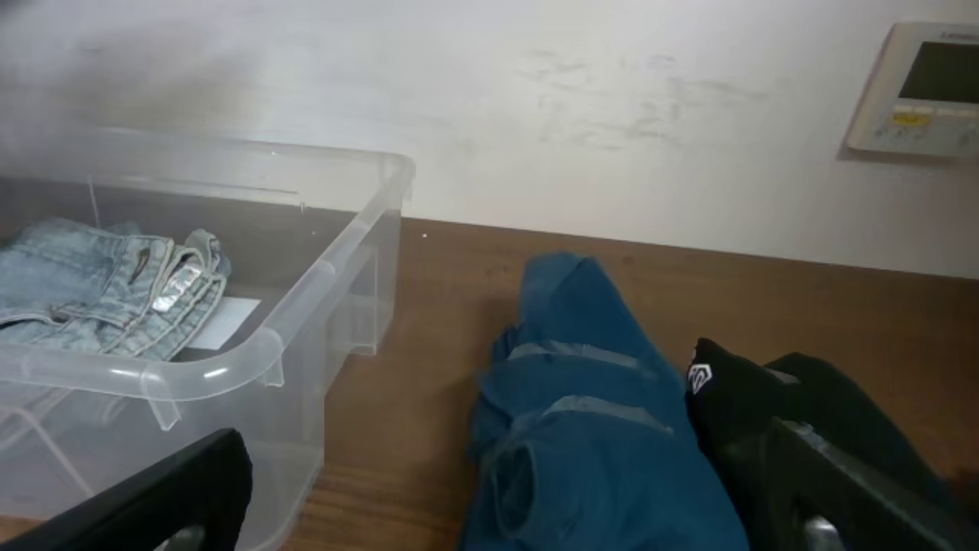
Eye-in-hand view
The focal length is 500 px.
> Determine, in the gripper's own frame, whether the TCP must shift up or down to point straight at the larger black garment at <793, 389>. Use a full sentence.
In the gripper's frame, the vertical direction toward the larger black garment at <793, 389> is down.
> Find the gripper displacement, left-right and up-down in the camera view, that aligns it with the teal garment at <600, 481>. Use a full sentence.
To line the gripper up with the teal garment at <600, 481>, it should move 1.8 in right and 3.5 in down.
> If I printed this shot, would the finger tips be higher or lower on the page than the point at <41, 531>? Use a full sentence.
The finger tips are higher in the shot.
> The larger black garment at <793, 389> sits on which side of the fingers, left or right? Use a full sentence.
Compared with the jaws, the larger black garment at <793, 389> is off to the right.
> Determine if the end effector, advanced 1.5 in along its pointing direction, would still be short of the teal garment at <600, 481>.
Yes.
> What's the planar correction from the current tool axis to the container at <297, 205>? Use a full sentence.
The in-plane displacement from the gripper axis to the container at <297, 205> amounts to 6.4 in left and 2.0 in down.
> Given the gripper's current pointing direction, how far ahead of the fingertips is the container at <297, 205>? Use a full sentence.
The along-axis distance from the fingertips to the container at <297, 205> works out to 13.2 in.
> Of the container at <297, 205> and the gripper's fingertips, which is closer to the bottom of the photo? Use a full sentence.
The gripper's fingertips are nearer the bottom of the photo than the container at <297, 205>.
